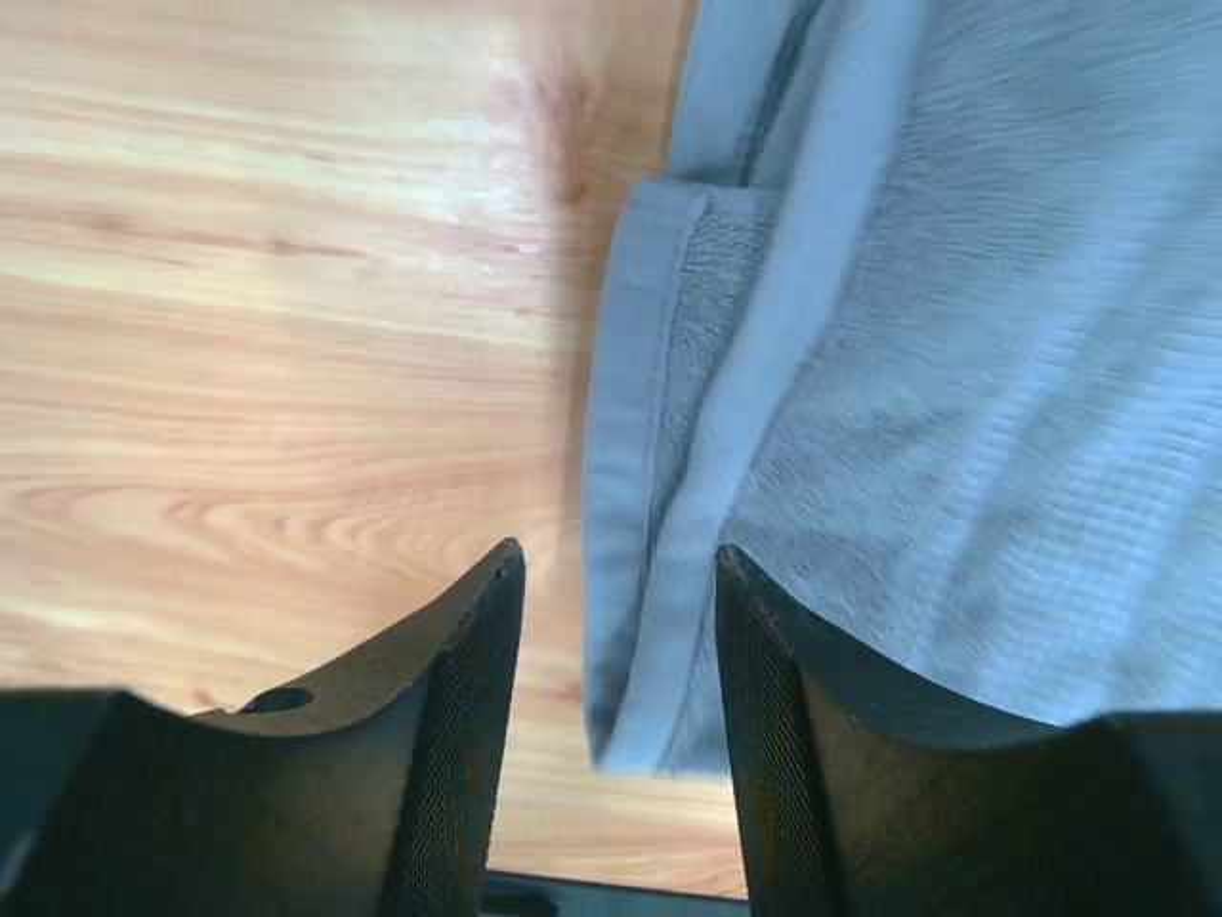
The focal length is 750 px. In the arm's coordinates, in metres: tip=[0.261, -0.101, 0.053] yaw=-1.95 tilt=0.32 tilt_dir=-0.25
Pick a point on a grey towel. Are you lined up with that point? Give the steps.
Grey towel: pixel (909, 363)
Where the gripper would land: (626, 472)
Gap right in the image ≈ 0.063 m
Gap up in the image ≈ 0.028 m
Image right, in the arm's axes = (cos(yaw), sin(yaw)) = (cos(-1.95), sin(-1.95)) = (-0.370, -0.929)
Image up, in the arm's axes = (-sin(yaw), cos(yaw)) = (0.929, -0.370)
Move = gap right × image right + gap up × image up = 0.063 × (-0.370, -0.929) + 0.028 × (0.929, -0.370) = (0.003, -0.069) m
Goal = tip + move = (0.261, -0.101) + (0.003, -0.069) = (0.264, -0.170) m
Length of the move = √(0.003² + (-0.069)²) = 0.069 m
Lined up (within 0.02 m)? 0.069 ≥ 0.02, so no
